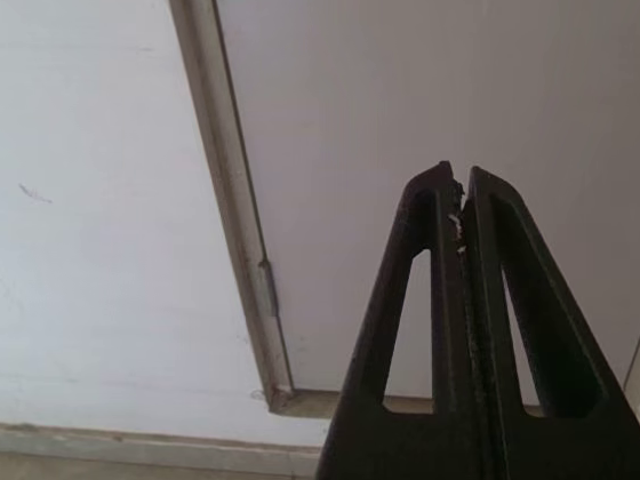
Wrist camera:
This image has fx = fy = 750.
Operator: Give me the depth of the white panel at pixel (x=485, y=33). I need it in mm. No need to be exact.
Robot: 702
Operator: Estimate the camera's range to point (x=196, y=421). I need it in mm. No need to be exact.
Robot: 1219
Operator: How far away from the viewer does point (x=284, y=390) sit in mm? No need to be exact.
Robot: 1173
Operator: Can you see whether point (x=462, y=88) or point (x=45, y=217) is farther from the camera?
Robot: point (x=45, y=217)
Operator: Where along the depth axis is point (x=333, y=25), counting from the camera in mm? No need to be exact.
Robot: 726
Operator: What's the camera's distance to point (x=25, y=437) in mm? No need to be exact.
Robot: 1313
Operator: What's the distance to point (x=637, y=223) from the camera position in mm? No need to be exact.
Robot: 829
